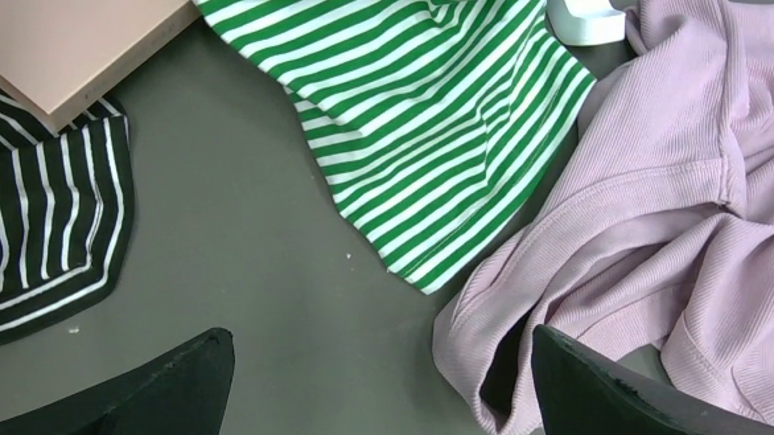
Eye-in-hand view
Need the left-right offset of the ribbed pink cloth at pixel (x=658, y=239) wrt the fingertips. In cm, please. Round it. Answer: Roughly 15 centimetres right.
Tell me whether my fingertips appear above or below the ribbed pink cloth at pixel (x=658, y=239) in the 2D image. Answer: The fingertips appear below the ribbed pink cloth at pixel (x=658, y=239) in the 2D image.
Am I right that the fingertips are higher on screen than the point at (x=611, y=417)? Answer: Yes.
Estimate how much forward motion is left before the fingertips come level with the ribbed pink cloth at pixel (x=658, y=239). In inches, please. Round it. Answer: 4 inches or so.
